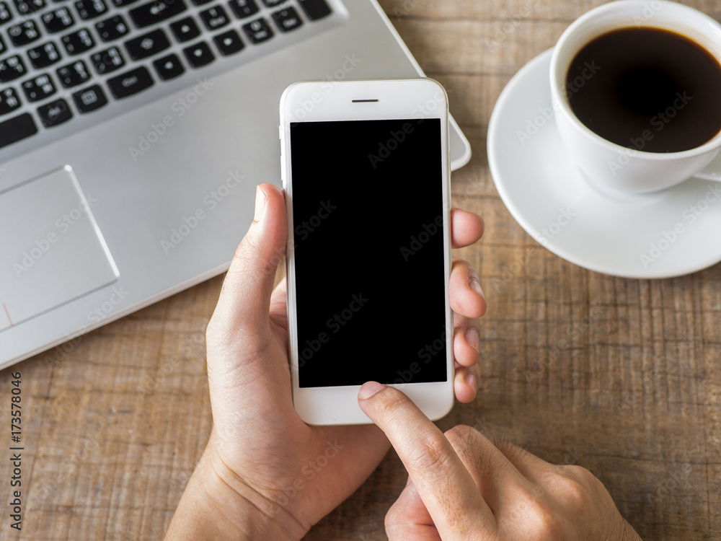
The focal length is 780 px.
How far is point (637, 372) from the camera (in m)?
0.360
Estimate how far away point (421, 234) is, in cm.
33.4
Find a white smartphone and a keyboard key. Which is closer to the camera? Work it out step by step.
White smartphone: pixel (367, 243), depth ~ 33.3 cm
Keyboard key: pixel (130, 82), depth ~ 37.7 cm
Depths: 33.3 < 37.7
Answer: white smartphone
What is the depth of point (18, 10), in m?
0.380
